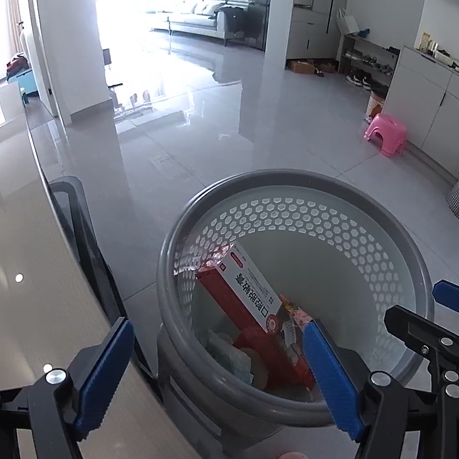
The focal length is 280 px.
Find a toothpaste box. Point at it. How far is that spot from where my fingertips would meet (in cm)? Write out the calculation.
Where the fingertips would meet: pixel (219, 322), depth ~ 13.1 cm
Toothpaste box: pixel (232, 278), depth ~ 26.8 cm
Ahead = object depth - fingertip depth = 26.8 - 13.1 = 13.7 cm
Right of the fingertips ~ 1.3 cm
Down from the fingertips ~ -0.7 cm
Straight-line distance = sqrt(ahead**2 + right**2 + down**2) = sqrt(13.7**2 + 1.3**2 + (-0.7)**2) = 13.8 cm
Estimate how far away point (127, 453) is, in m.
0.119
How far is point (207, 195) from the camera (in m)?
0.255
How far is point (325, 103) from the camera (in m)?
2.130
